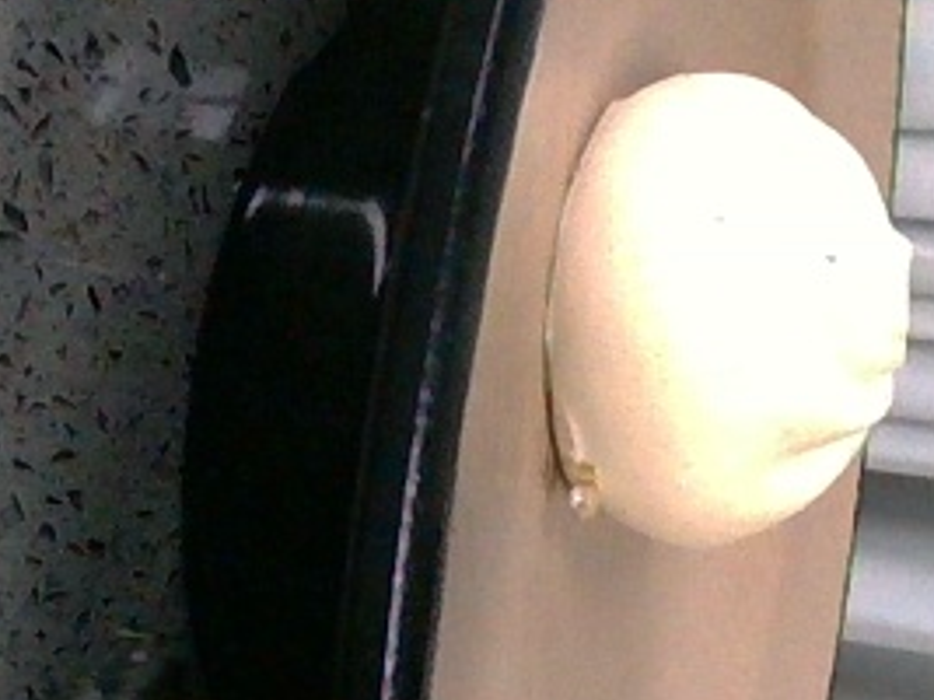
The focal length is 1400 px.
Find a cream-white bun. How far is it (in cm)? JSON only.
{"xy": [729, 302], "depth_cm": 14.8}
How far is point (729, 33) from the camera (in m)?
0.200
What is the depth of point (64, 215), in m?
0.113
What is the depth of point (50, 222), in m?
0.112
